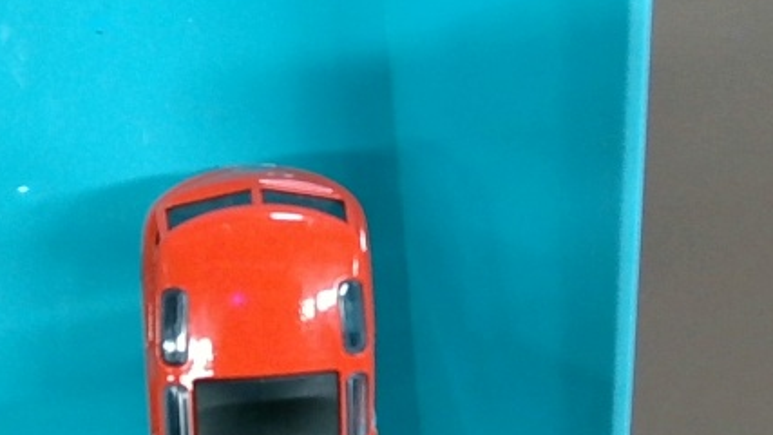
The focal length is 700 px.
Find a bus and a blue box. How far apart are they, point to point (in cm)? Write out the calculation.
Bus: pixel (259, 417), depth ~ 14.1 cm
Blue box: pixel (509, 173), depth ~ 15.2 cm
Difference in the image plane ~ 7.3 cm
Depth difference = 15.2 - 14.1 = 1.1 cm
Total distance = sqrt(difference in the image plane**2 + depth difference**2) = sqrt(7.3**2 + 1.1**2) = 7.4 cm
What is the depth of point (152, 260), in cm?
14.4
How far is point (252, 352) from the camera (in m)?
0.141
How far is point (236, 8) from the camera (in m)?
0.186
